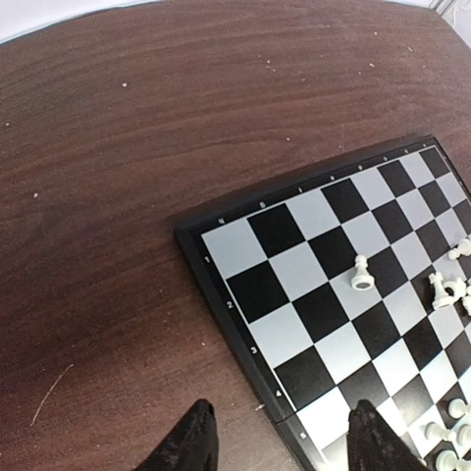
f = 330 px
sideways move needed to align with the white pawn near <465, 247>?
a. 0.16m left
b. 0.16m right
Answer:
b
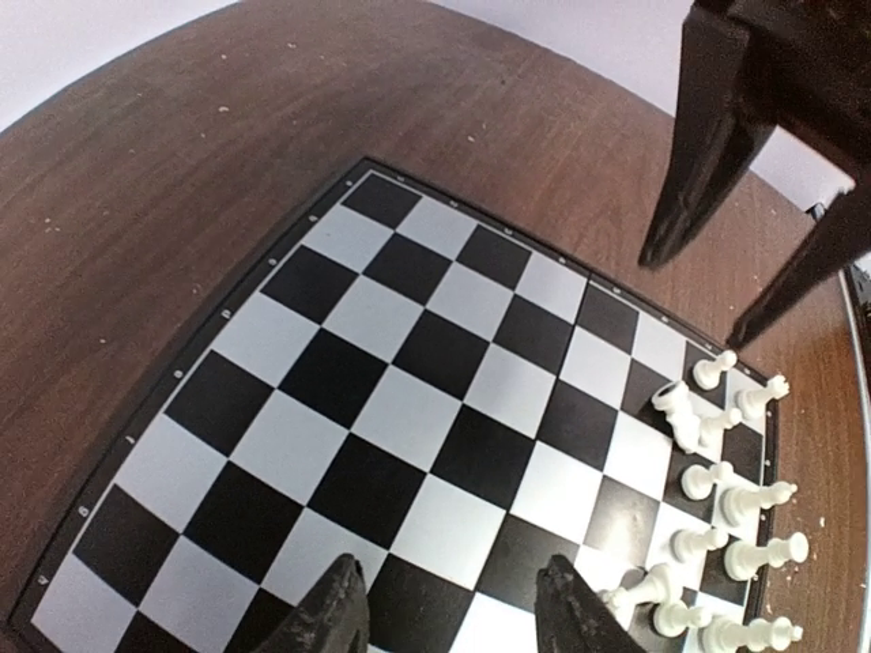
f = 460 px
sideways move needed to align with the white pawn near <745, 558>?
a. 0.13m left
b. 0.13m right
Answer:
b
